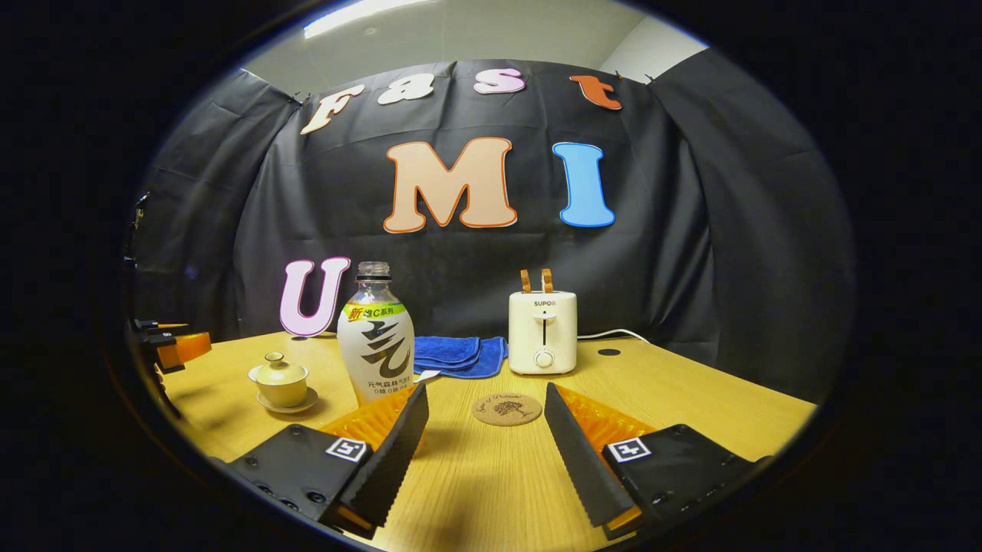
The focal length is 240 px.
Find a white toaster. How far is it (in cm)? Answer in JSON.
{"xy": [540, 311], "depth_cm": 46.3}
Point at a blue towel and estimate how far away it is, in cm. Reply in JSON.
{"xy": [492, 349], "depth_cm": 57.9}
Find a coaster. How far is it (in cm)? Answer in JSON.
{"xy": [502, 409], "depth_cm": 31.2}
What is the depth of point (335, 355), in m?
0.513
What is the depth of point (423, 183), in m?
0.678
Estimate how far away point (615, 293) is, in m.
0.761
